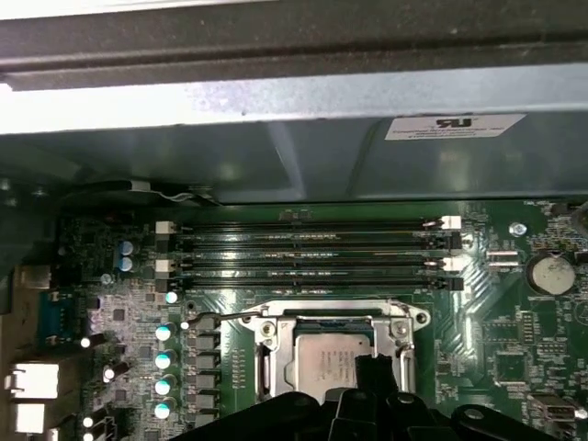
the green motherboard located at (514,341) ↔ the thin locking lever located at (221,318) distance:
0.155 metres
deeper of point (322,57) and the cpu cover located at (333,317):
the cpu cover located at (333,317)
point (571,393) distance from the cpu cover located at (333,317):
0.125 metres
